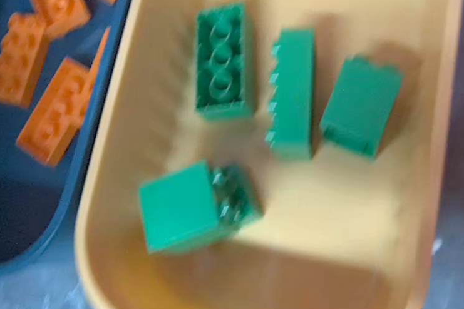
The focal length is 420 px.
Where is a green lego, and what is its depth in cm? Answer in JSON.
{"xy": [354, 119], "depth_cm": 21.8}
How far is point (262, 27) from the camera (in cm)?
27.7
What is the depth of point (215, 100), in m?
0.260
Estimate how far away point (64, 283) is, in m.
0.277
